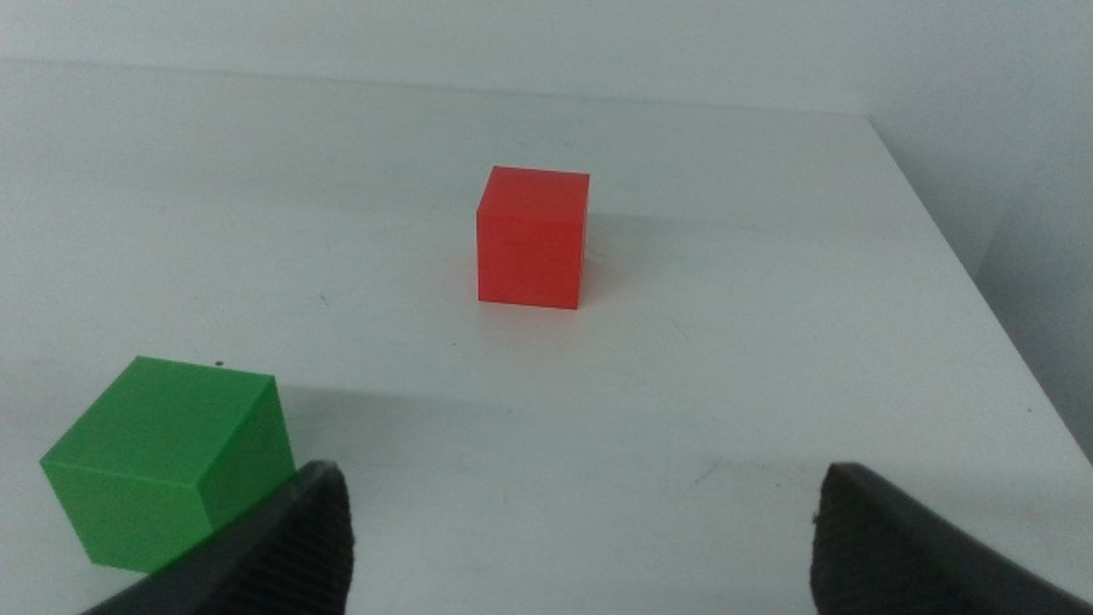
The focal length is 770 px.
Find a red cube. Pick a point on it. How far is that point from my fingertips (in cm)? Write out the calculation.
Where the fingertips would meet: pixel (582, 519), depth: about 11.9 cm
Red cube: pixel (531, 236), depth: about 35.8 cm
Ahead = object depth - fingertip depth = 35.8 - 11.9 = 23.9 cm
Right of the fingertips: about -0.9 cm
Down from the fingertips: about -6.7 cm
Total distance = sqrt(ahead^2 + right^2 + down^2) = sqrt(23.9^2 + (-0.9)^2 + (-6.7)^2) = 24.8 cm
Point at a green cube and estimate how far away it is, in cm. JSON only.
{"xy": [168, 458], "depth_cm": 23.3}
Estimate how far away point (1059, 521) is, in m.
0.283
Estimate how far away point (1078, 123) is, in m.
0.563
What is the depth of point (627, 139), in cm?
56.1
